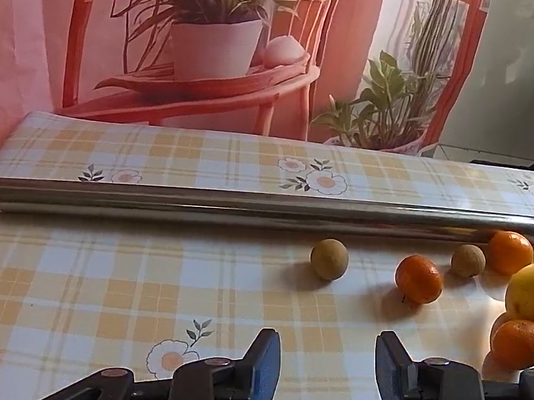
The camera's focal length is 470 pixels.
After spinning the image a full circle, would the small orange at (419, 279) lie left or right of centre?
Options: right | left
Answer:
right
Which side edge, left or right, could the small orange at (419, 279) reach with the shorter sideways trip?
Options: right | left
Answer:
right
